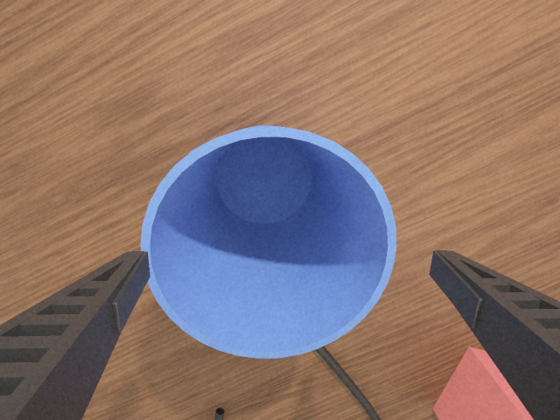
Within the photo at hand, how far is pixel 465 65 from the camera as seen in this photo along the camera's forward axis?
210mm

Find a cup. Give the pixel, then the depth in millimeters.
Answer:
(269, 242), 212 millimeters

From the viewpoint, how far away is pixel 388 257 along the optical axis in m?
0.13

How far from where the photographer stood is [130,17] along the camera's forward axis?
0.631 feet

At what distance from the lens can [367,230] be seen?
0.15 metres

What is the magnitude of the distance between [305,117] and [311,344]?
123mm

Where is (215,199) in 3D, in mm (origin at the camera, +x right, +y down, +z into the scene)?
(-35, -6, 213)

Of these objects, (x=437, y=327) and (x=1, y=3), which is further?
(x=437, y=327)

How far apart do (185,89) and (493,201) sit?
0.19 metres

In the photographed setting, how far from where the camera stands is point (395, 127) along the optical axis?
0.719ft

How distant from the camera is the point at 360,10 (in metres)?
0.20

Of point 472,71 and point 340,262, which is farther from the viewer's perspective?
point 472,71

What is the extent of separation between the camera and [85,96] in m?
0.20

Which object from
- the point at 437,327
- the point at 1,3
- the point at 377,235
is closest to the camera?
the point at 377,235

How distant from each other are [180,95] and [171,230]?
3.60 inches

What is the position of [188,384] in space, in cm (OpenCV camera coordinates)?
(-6.4, 12.3, 27.2)

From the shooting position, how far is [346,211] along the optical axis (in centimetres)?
17.0

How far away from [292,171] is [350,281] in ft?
0.28
